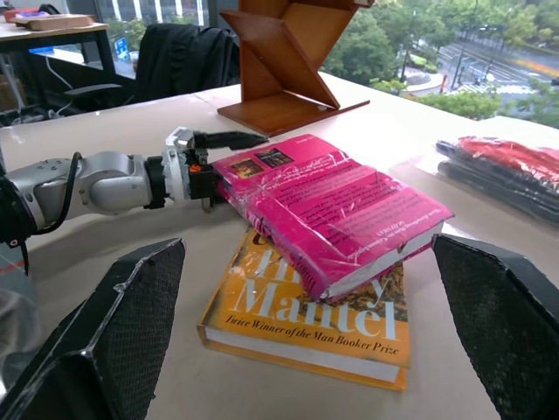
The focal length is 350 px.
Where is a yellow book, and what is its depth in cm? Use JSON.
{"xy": [307, 326], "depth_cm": 25.8}
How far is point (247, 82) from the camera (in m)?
0.70
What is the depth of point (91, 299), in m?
0.07
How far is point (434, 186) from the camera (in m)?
0.47
